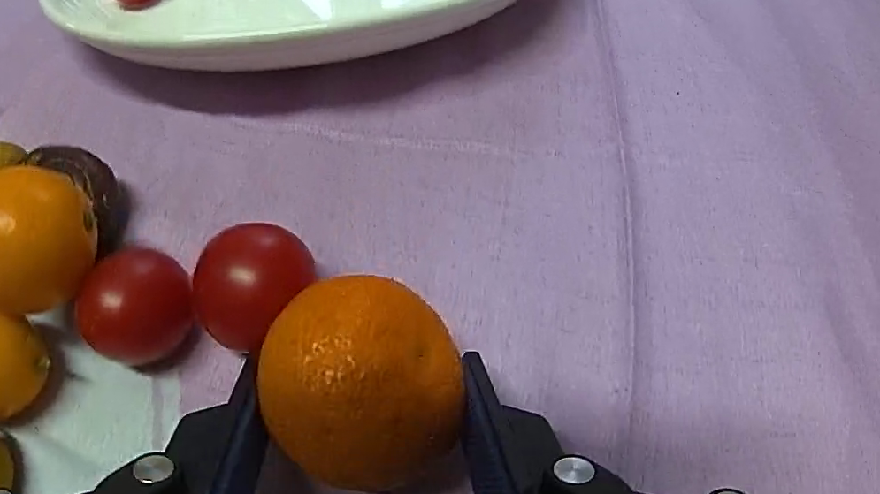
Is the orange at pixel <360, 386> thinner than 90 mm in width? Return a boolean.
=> True
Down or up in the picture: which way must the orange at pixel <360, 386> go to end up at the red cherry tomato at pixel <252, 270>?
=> Up.
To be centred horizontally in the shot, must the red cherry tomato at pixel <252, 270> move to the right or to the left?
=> Right.
